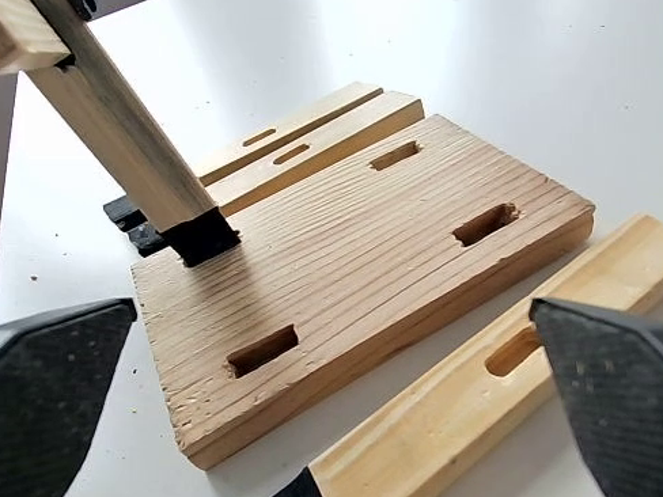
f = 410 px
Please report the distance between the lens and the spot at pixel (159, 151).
21.4 centimetres

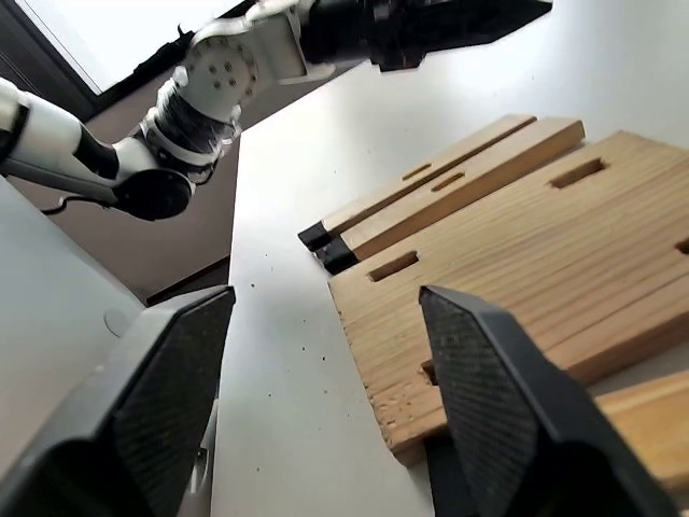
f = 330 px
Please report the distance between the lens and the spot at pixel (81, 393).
5.7 centimetres

